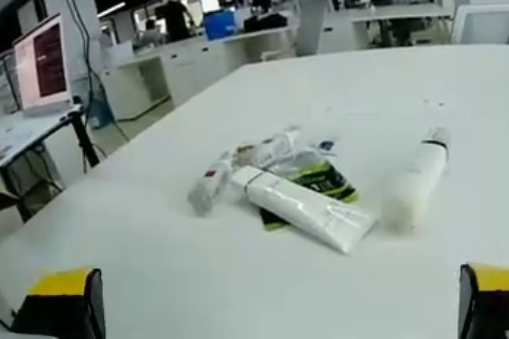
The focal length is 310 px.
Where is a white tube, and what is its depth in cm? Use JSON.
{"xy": [319, 214], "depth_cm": 32.1}
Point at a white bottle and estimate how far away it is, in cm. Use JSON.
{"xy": [407, 200], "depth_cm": 28.4}
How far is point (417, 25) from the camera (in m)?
3.10
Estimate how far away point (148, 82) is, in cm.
379.5
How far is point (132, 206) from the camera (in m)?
0.45
